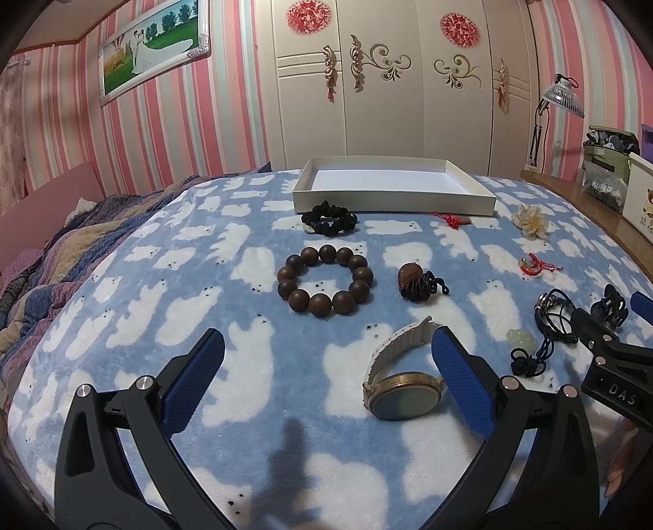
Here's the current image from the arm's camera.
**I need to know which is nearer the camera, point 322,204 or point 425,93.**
Point 322,204.

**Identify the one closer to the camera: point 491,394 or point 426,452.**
Point 491,394.

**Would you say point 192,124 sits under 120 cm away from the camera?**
No.

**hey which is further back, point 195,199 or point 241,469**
Point 195,199.

